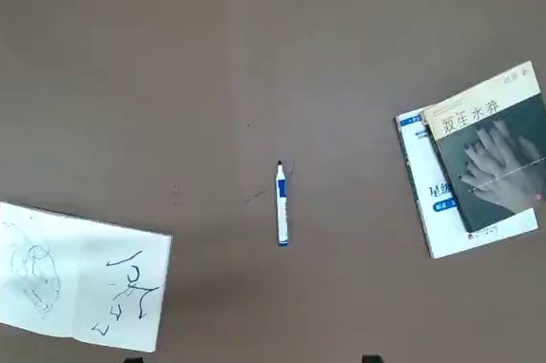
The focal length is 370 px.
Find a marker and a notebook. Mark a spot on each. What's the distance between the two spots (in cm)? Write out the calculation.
Marker: pixel (282, 204), depth ≈ 59.4 cm
Notebook: pixel (80, 276), depth ≈ 61.9 cm
Gap across the image ≈ 36.0 cm
Depth gap = 61.9 − 59.4 = 2.5 cm
Straight-line distance = √(gap across the image² + depth gap²) = √(36.0² + 2.5²) = 36.1 cm
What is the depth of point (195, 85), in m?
0.58
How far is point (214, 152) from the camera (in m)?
0.59
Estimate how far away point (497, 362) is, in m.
0.64
